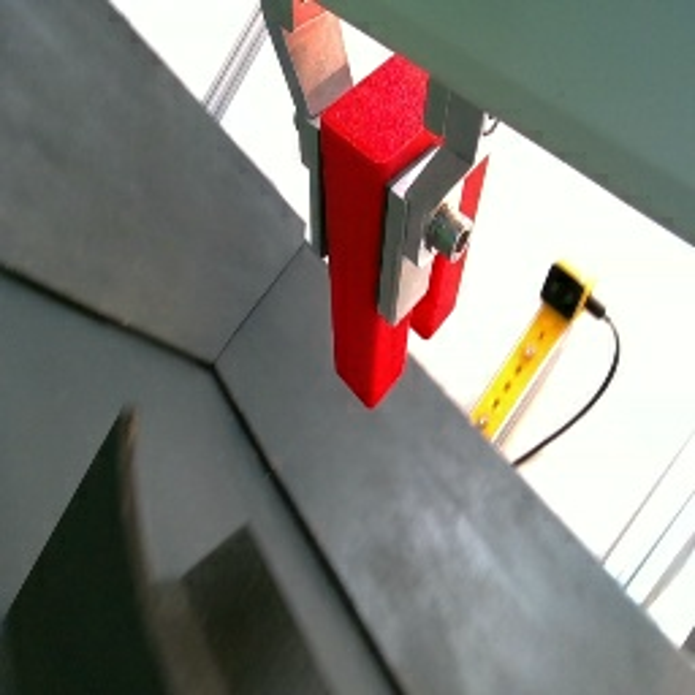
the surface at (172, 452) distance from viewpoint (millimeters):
303
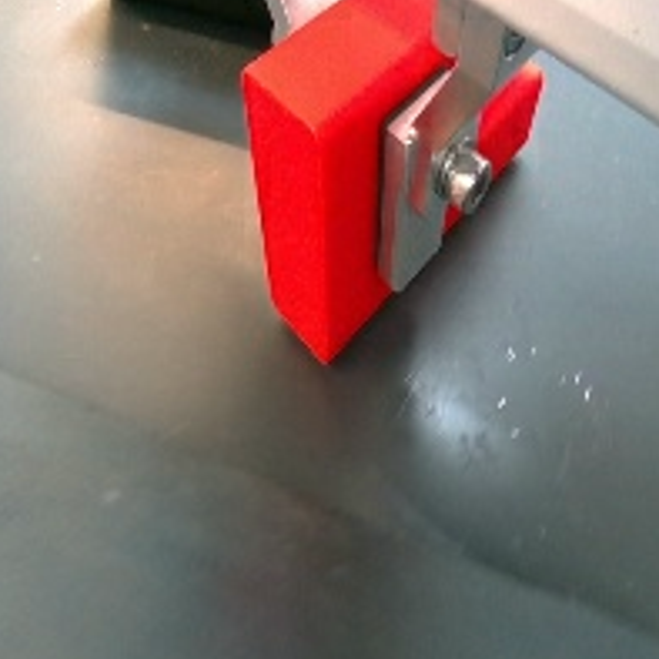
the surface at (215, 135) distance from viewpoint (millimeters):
195
